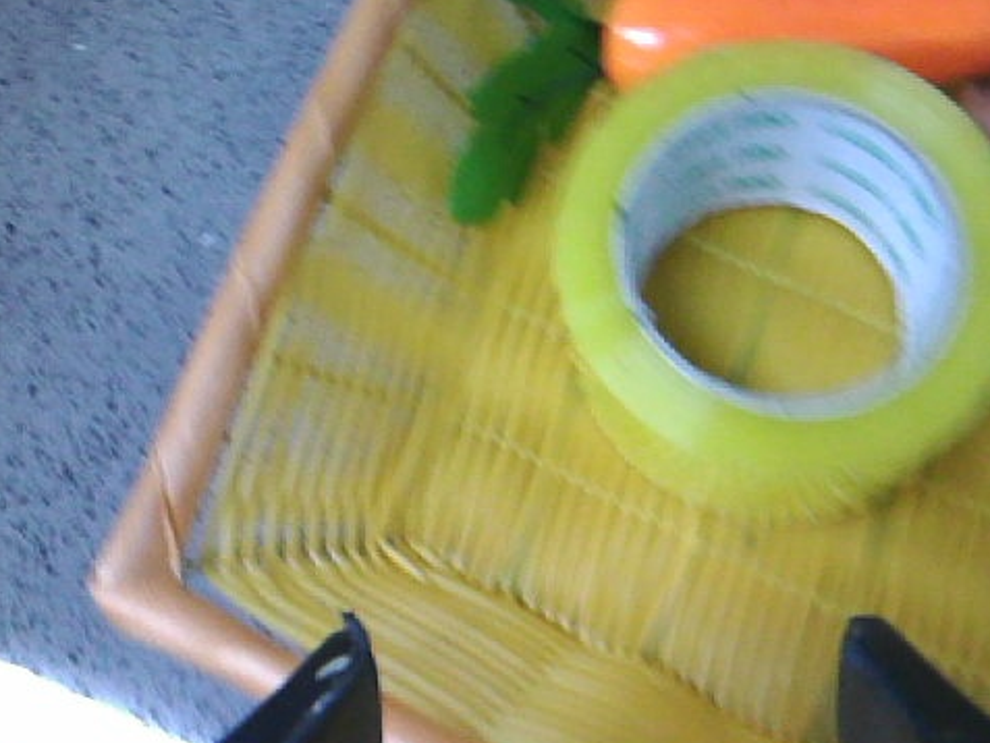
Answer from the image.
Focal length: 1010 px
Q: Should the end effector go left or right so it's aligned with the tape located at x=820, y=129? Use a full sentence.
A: To line up with the tape located at x=820, y=129, the gripper must shift right.
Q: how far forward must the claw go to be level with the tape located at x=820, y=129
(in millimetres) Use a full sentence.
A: In the gripper's forward direction, the gap from the tips to the tape located at x=820, y=129 measures 172 millimetres.
